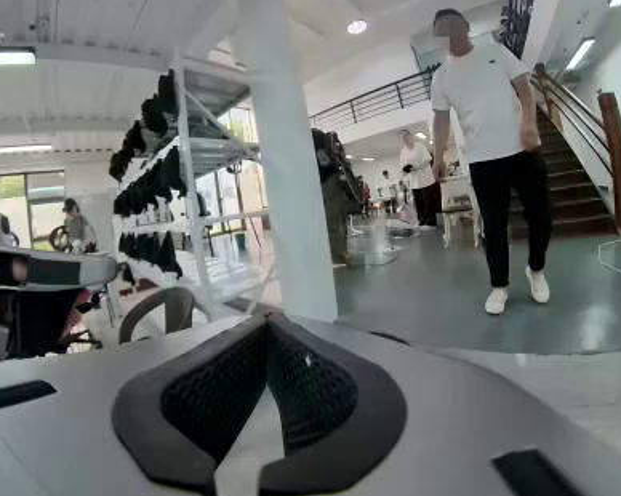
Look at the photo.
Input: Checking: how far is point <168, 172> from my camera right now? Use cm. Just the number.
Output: 90
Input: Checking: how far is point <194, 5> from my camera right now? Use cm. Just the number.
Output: 123
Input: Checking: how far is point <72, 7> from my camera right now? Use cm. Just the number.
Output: 70
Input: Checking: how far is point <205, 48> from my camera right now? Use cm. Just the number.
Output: 160
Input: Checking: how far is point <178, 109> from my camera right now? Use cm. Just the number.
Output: 88
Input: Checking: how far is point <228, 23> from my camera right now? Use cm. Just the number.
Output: 136
